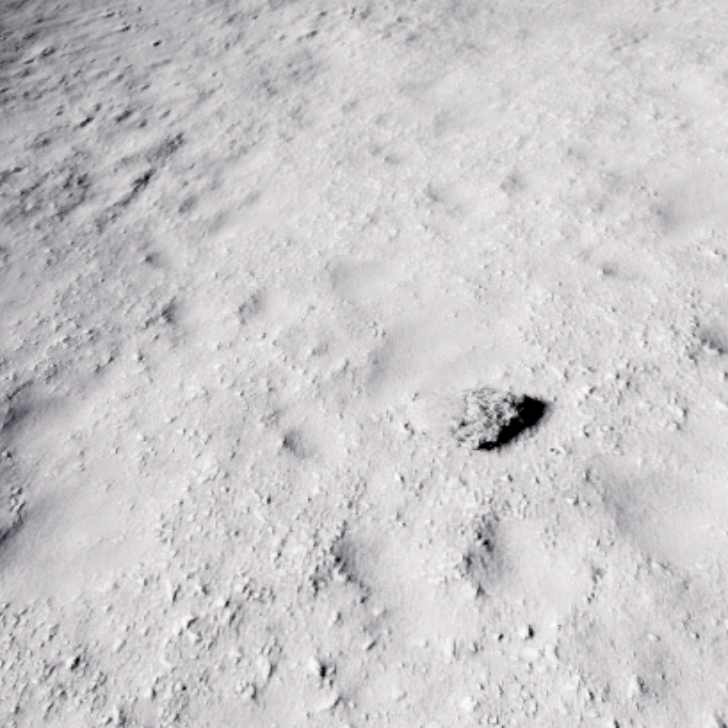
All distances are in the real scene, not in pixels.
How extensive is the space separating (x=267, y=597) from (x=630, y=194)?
6.84 m

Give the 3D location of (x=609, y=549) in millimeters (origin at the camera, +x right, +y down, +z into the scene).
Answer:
(1845, 1431, 4493)

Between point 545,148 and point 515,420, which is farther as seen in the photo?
point 545,148

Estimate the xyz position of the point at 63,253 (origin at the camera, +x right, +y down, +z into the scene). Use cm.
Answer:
(-443, -160, 803)

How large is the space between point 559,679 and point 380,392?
2.98m

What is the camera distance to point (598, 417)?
213 inches

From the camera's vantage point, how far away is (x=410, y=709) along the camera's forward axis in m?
3.74

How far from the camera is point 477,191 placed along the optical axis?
8.55m

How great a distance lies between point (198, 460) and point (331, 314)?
2.47 meters

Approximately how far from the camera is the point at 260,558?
4585 millimetres

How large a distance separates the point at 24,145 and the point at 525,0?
11335 millimetres

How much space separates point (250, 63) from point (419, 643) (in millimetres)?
12895

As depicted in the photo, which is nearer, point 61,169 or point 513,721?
point 513,721

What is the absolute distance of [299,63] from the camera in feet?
42.7

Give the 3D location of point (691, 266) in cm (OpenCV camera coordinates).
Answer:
(355, -104, 683)

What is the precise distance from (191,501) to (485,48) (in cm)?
1126

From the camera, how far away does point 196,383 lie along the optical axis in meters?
6.19

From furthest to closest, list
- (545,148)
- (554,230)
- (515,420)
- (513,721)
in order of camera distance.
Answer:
(545,148) > (554,230) > (515,420) > (513,721)

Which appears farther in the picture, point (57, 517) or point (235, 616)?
point (57, 517)

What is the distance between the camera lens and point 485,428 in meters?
5.33

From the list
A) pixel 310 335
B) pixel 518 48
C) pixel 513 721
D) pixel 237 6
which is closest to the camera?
pixel 513 721

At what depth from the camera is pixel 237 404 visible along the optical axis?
592cm

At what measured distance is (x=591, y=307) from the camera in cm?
652
